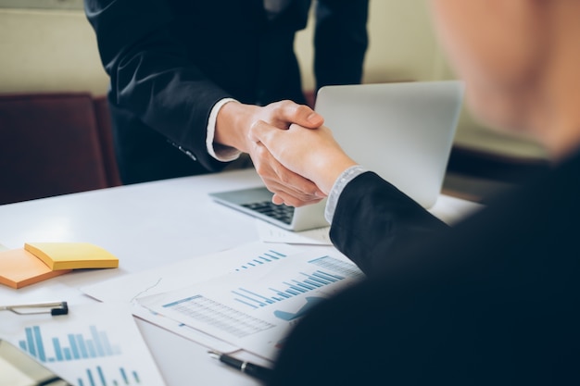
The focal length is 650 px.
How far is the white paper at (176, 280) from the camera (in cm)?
95.6
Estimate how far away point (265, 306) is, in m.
0.880
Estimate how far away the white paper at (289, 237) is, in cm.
119.8
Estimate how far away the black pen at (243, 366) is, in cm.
71.6
